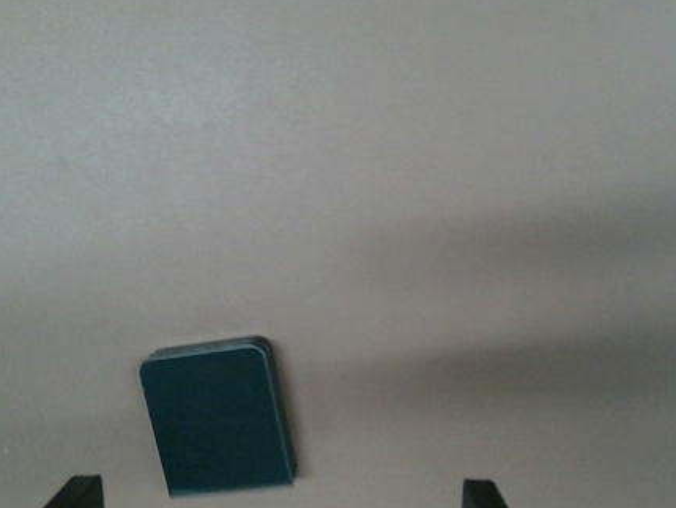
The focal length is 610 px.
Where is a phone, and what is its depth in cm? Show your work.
Position in the image: (218, 420)
Opposite edges: (203, 342), (232, 491)
Span in the image = √((232 - 203)² + (491 - 342)²) = 152 px
True span ≈ 8.4 cm
Depth = focal length × true span / span in the image = 610 × 8.4 / 152 = 33.7 cm
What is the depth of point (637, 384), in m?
0.315
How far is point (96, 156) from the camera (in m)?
0.325
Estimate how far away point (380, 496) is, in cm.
34.3
